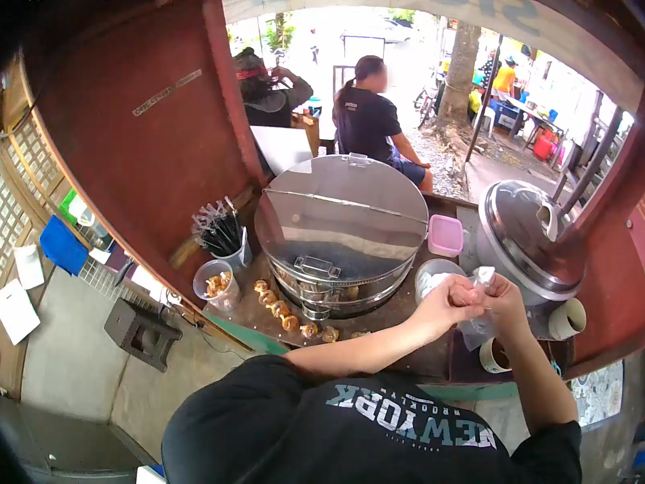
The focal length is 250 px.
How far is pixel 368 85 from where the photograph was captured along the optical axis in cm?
129.6

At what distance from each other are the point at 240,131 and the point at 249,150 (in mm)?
76

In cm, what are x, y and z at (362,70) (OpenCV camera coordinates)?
(21.9, -101.9, 120.4)

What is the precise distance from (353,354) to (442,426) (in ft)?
0.56

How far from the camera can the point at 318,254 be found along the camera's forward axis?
19.08 inches

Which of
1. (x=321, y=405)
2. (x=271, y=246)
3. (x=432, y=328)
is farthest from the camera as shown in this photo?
(x=271, y=246)

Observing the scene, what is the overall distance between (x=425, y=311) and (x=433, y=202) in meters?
0.60

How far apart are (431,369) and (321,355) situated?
0.35 meters

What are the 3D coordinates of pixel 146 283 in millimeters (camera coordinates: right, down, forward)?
(-710, 154, 803)

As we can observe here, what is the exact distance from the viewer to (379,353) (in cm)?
32.0

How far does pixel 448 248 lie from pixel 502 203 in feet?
0.71

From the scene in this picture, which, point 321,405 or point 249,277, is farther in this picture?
point 249,277

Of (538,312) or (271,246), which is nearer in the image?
(538,312)

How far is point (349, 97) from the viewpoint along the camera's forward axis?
1315mm

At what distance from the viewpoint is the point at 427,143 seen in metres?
3.06

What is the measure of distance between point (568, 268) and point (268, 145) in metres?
1.01

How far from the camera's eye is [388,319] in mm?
598

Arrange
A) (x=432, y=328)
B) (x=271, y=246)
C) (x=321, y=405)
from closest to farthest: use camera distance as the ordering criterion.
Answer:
1. (x=321, y=405)
2. (x=432, y=328)
3. (x=271, y=246)

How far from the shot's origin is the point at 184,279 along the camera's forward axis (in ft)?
1.85

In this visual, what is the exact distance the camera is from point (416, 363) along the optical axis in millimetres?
527

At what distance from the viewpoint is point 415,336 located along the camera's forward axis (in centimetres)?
31.6

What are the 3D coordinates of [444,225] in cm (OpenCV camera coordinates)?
(38.0, -5.6, 70.9)

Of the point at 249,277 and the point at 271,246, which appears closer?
the point at 249,277
